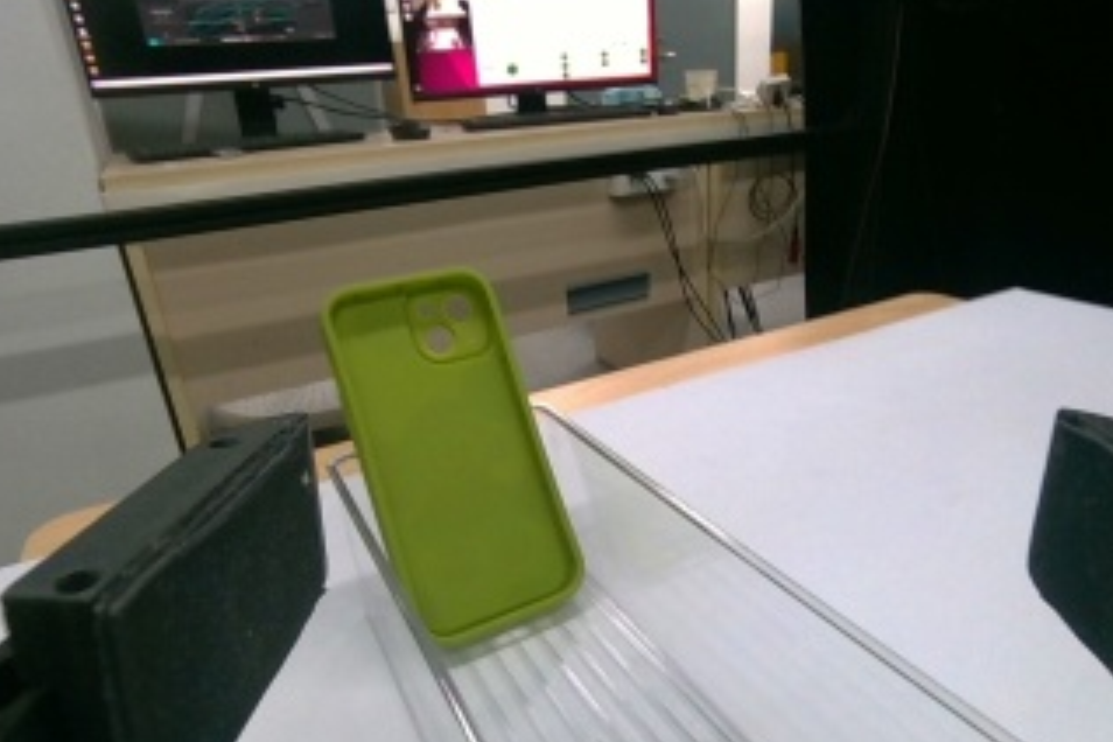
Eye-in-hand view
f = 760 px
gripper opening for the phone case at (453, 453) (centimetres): 8
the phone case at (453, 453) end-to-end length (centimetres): 15
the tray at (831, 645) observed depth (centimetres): 20
